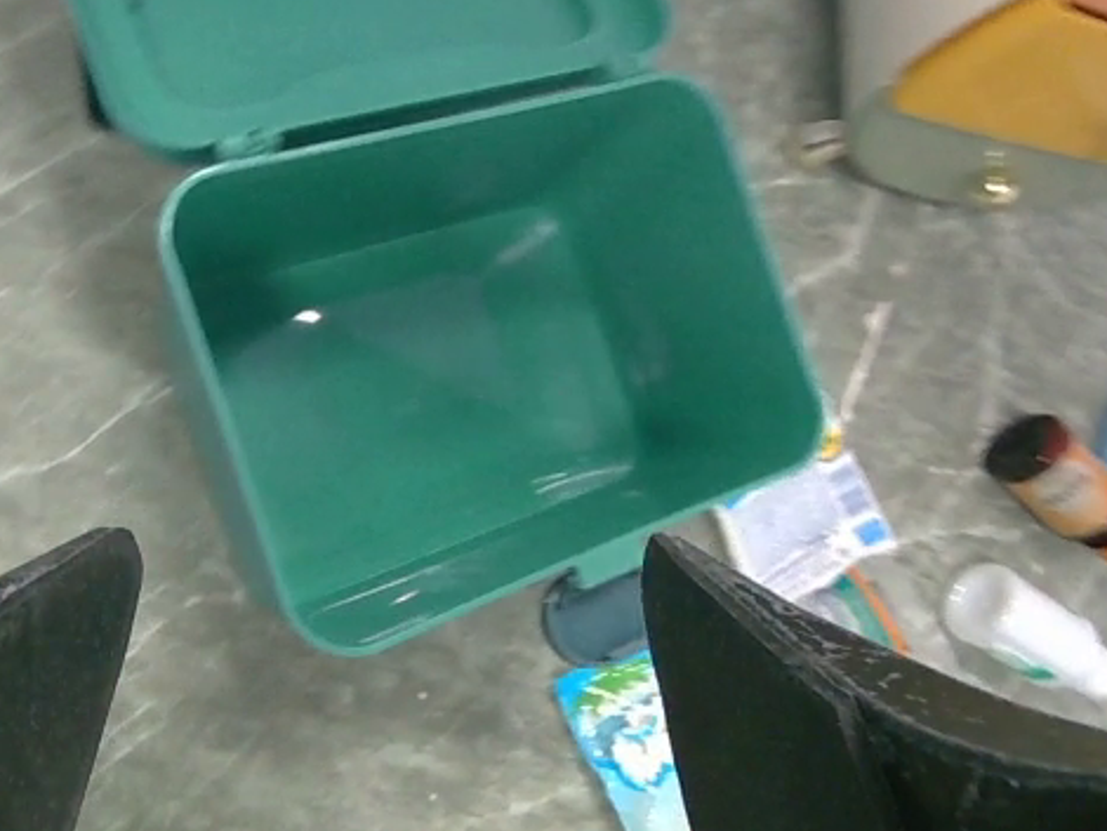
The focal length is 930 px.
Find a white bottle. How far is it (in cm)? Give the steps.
Location: (999, 615)
Opposite edges: (1018, 672), (1058, 603)
Size in pixels = sqrt((1058 - 1018)^2 + (672 - 603)^2) = 80 px
True size ≈ 4.2 cm
Distance = focal length * true size / size in pixels = 930 * 4.2 / 80 = 48.8 cm
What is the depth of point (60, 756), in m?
0.119
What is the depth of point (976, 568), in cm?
50.4
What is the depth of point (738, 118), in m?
0.505
